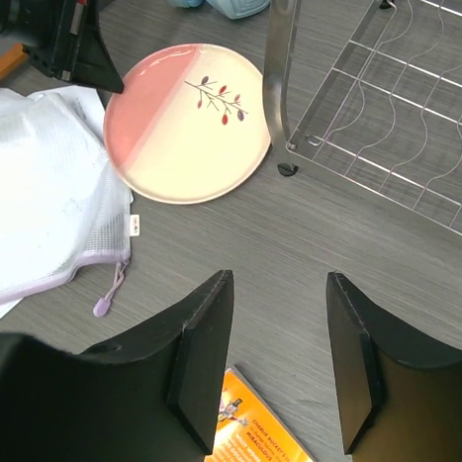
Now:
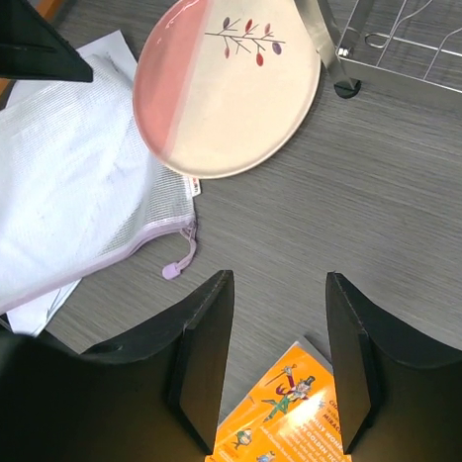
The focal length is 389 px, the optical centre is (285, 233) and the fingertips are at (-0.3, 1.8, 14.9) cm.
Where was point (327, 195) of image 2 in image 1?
[264, 249]
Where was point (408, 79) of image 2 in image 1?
[333, 173]
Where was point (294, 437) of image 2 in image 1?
[219, 453]
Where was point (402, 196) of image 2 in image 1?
[322, 256]
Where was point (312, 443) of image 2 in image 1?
[234, 458]
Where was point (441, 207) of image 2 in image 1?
[350, 267]
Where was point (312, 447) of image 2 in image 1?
out of view
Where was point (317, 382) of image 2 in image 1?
[243, 404]
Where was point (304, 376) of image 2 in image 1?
[233, 398]
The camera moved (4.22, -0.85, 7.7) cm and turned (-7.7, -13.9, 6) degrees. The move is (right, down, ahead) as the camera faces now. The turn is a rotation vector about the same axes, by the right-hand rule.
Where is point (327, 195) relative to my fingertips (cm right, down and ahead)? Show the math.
In image 1: (264, 249)
Lens distortion: small
Without the rotation = (264, 249) rotated by (7.7, 13.9, -6) degrees = (358, 193)
Disparity in x = 358 - 327 = 31 px
Pixels from centre = 358 - 285 = 73 px
Depth = (focal length · move right - pixels from centre · move ahead) / disparity = (389 · 4.22 - 73 · 7.7) / 31 = (1641.58 - 562.1) / 31 = 1079.48 / 31 = 34.8 cm
Right of the camera = (x - centre x) · depth / focal length = (327 - 285) · 34.8 / 389 = 3.8 cm
Down from the camera = (y - centre y) · depth / focal length = (195 - 233) · 34.8 / 389 = -3.4 cm
Offset = (right, down, depth) - fingertips = (3.8, -3.4, 34.8) - (-0.3, 1.8, 14.9) = (4.1, -5.2, 19.9) cm
Between the fingers? no
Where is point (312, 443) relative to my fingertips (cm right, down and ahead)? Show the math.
In image 1: (234, 458)
Lens distortion: small
Without the rotation = (234, 458) rotated by (7.7, 13.9, -6) degrees = (349, 393)
Disparity in y = 393 - 443 = -50 px
Pixels from centre = 393 - 233 = 160 px
Depth = (focal length · move down - pixels from centre · move ahead) / disparity = (389 · (-0.85) - 160 · 7.7) / (-50) = (-330.65 - 1232) / (-50) = -1562.65 / (-50) = 31.3 cm
Right of the camera ≈ 2.2 cm
Down from the camera ≈ 17.2 cm
Offset = (right, down, depth) - fingertips = (2.2, 17.2, 31.3) - (-0.3, 1.8, 14.9) = (2.5, 15.4, 16.4) cm
Between the fingers? no
